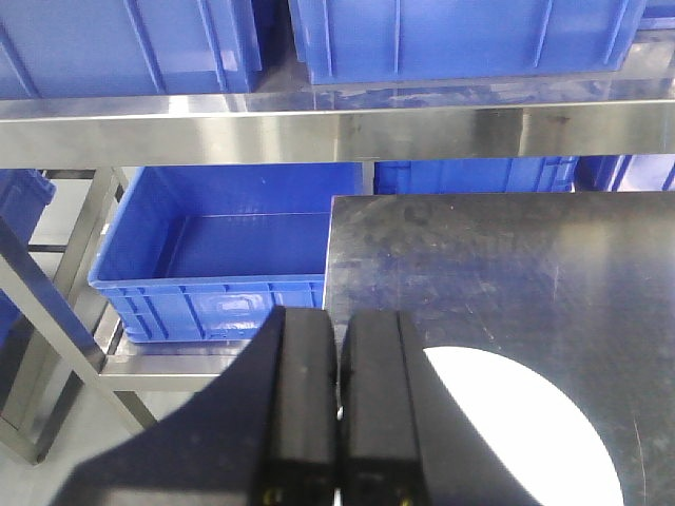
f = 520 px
<question>Camera-to-point at (x=383, y=49) range?</question>
<answer>Around 51.0 cm.</answer>
<question>Which of the point at (x=358, y=55) and the point at (x=628, y=462) is the camera farther from?</question>
<answer>It's the point at (x=358, y=55).</answer>
<question>Please report the distance between the lens and the point at (x=128, y=365).</question>
<answer>It's about 90.8 cm away.</answer>
<question>Estimate the camera's range to the point at (x=348, y=299).</question>
<answer>The point at (x=348, y=299) sits about 46.1 cm away.</answer>
<question>Can you tell me whether the point at (x=487, y=210) or the point at (x=576, y=354) is closer to the camera?</question>
<answer>The point at (x=576, y=354).</answer>
